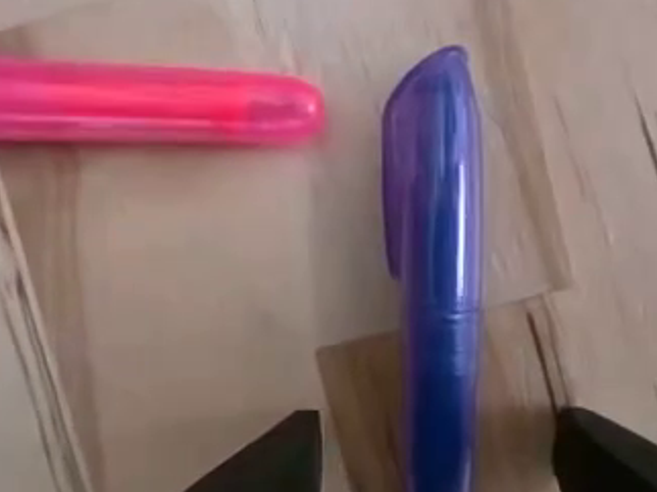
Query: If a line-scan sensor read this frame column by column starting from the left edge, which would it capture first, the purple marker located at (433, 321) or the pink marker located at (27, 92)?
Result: the pink marker
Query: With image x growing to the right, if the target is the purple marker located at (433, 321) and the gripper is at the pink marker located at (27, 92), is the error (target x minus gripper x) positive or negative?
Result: positive
